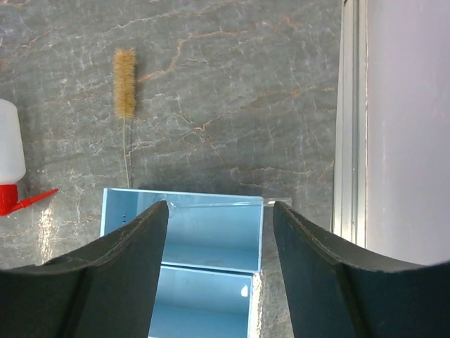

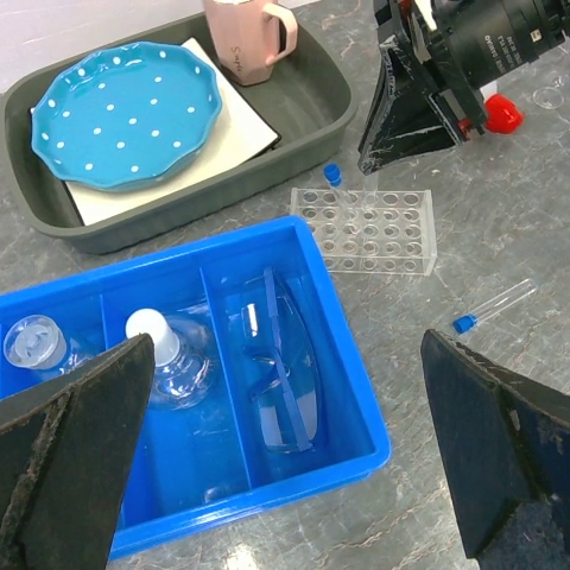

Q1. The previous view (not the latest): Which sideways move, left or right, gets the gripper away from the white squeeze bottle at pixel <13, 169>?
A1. Right.

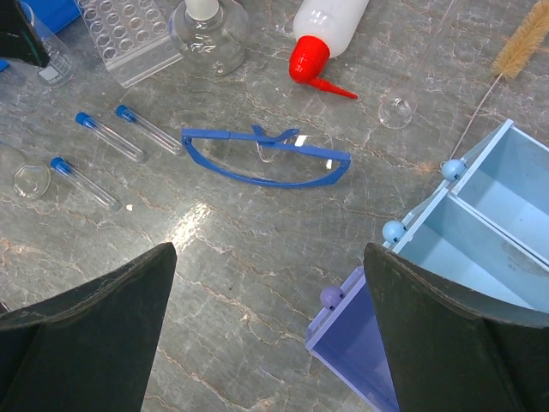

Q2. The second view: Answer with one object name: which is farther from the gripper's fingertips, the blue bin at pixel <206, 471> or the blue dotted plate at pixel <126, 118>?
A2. The blue dotted plate.

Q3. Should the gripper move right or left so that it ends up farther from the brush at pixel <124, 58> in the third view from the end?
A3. Right.

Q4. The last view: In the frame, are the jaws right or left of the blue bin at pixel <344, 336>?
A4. Left.

